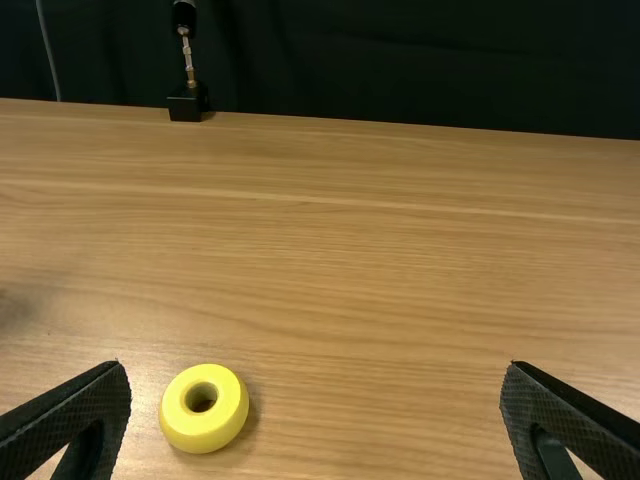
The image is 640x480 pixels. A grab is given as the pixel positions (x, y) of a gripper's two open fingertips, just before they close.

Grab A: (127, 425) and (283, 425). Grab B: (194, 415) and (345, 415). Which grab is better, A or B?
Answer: A

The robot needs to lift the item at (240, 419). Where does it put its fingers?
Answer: [[143, 440], [265, 392]]

